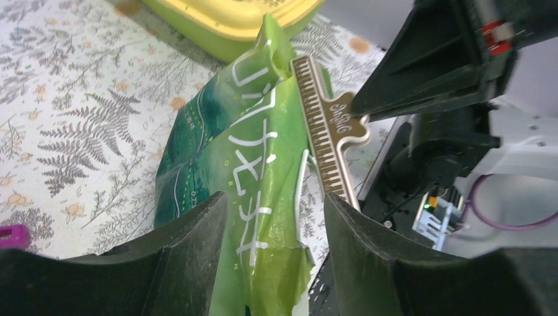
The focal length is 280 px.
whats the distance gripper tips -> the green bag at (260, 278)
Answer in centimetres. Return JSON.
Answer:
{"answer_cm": 4.4}
